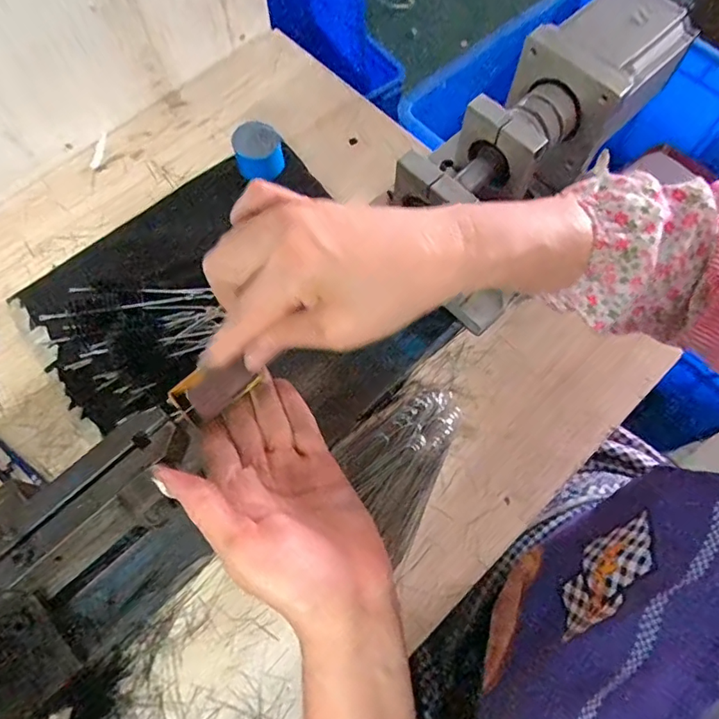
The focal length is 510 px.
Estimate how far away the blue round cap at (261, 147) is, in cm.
52.6
